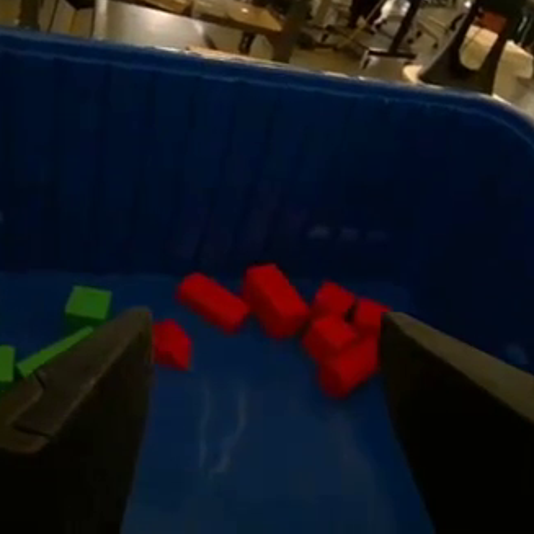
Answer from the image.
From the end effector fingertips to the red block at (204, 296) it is thirty-five centimetres.
